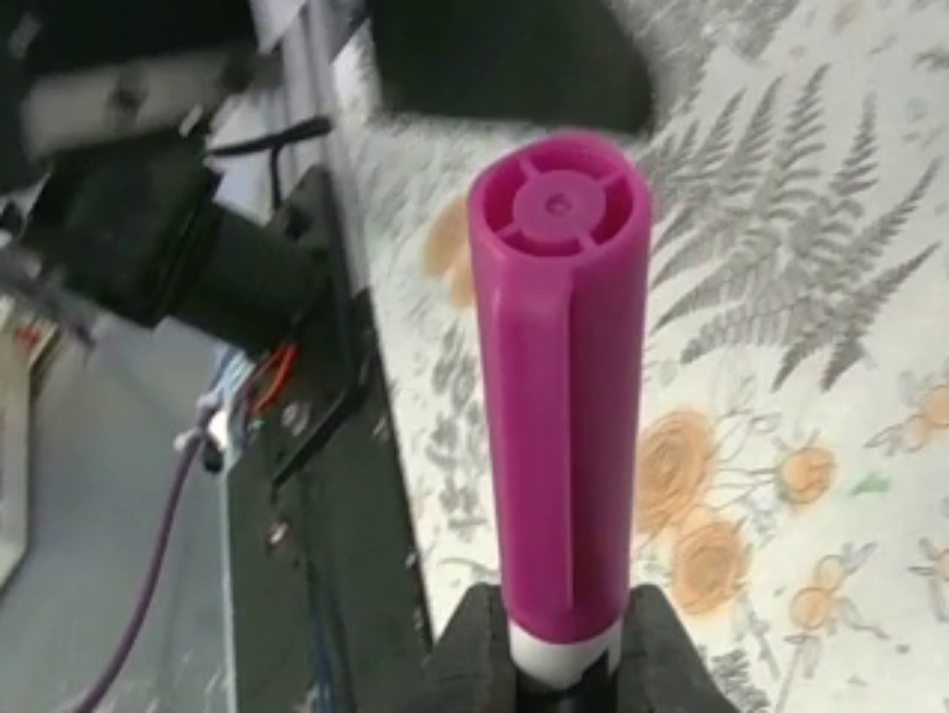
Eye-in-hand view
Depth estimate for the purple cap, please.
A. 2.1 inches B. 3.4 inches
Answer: B
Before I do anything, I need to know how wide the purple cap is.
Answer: 0.4 inches
